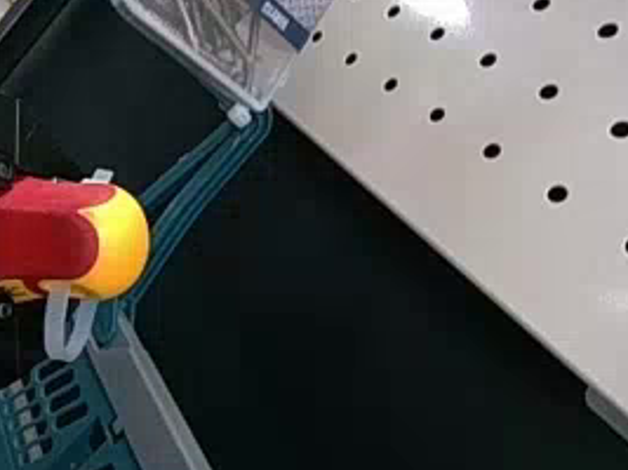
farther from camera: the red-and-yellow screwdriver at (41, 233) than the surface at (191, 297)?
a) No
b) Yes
a
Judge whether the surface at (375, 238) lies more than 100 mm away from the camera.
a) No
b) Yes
b
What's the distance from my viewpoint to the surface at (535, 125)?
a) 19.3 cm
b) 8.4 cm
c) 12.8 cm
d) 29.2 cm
a
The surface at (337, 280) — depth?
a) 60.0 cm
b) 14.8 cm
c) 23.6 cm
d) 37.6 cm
c
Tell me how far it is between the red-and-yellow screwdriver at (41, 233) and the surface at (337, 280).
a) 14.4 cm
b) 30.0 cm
a
